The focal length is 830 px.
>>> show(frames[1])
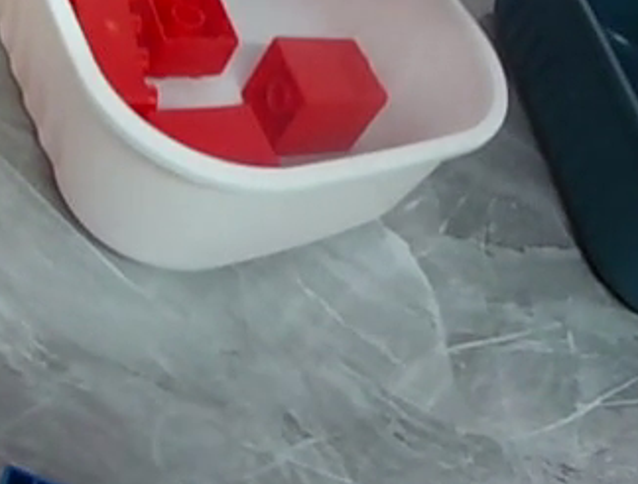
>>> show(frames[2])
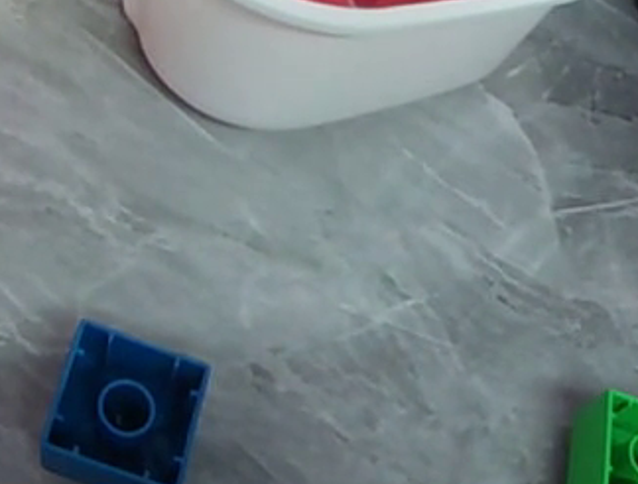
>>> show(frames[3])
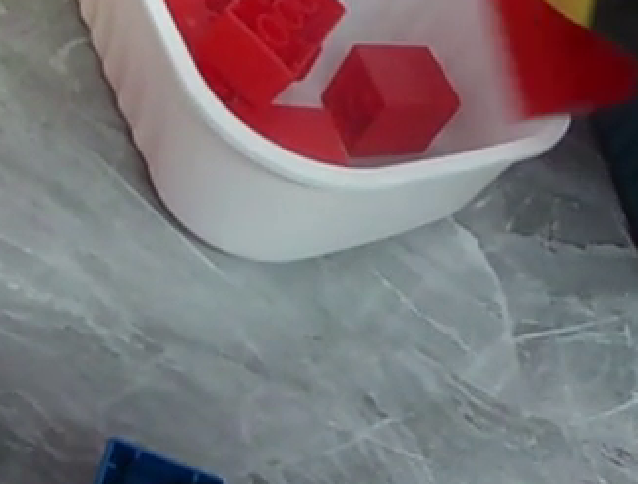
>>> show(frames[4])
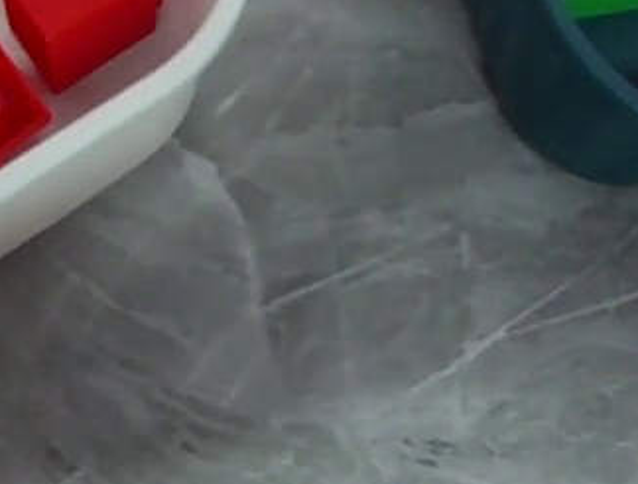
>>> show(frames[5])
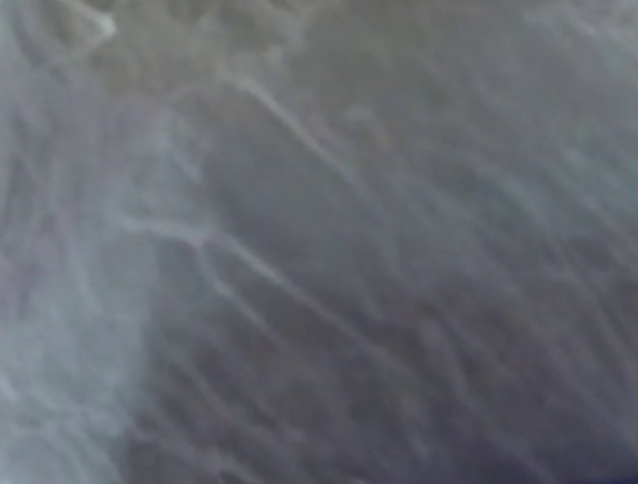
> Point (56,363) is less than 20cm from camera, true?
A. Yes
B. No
A
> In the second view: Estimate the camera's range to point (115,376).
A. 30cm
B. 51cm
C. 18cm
C
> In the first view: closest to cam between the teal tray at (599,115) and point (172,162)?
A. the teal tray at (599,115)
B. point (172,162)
B
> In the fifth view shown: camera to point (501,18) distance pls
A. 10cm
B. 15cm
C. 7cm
A
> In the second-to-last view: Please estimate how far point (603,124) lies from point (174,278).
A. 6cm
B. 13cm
B
